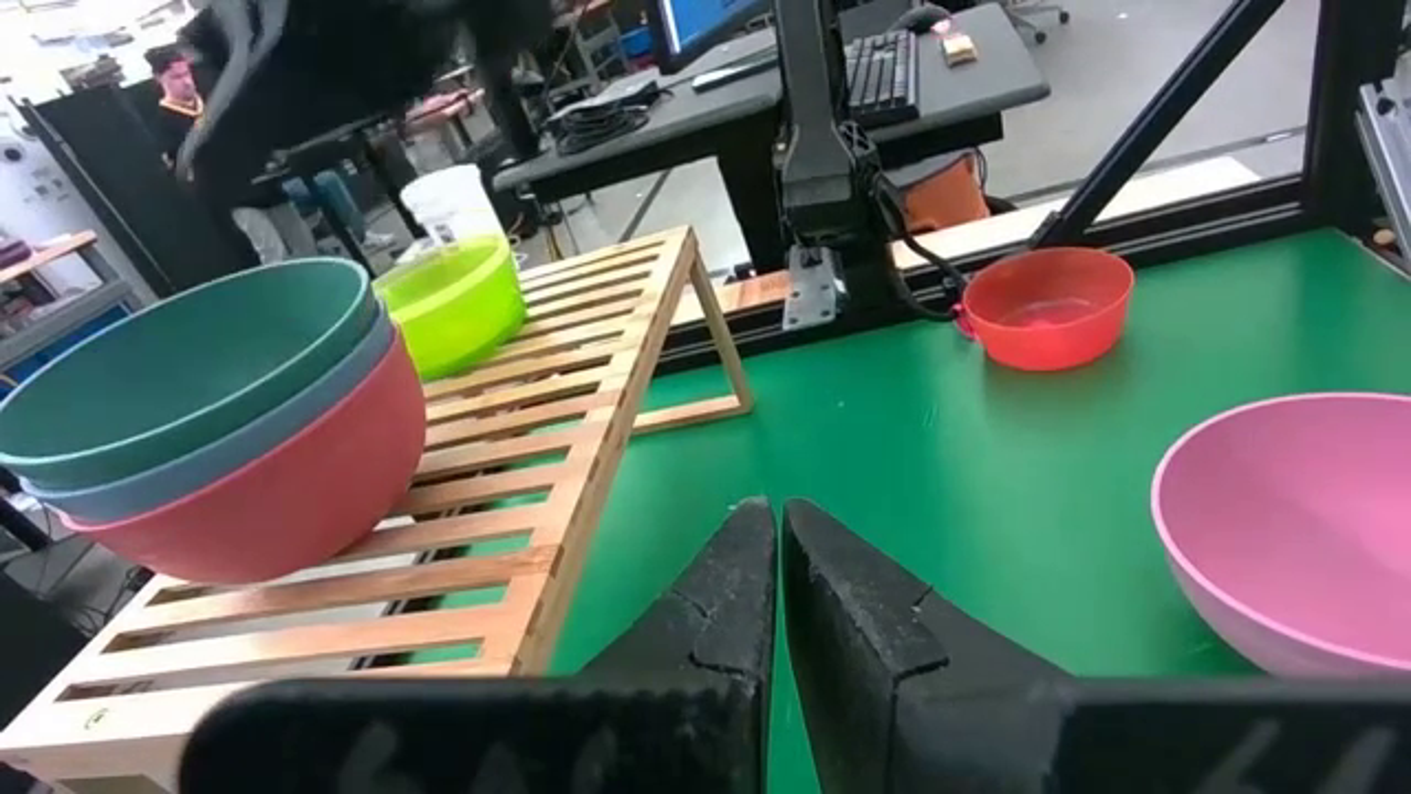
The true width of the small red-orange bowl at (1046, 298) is 11.6 cm.
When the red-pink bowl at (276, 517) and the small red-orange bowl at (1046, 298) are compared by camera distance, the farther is the small red-orange bowl.
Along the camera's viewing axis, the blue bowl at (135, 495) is 24.6 cm out.
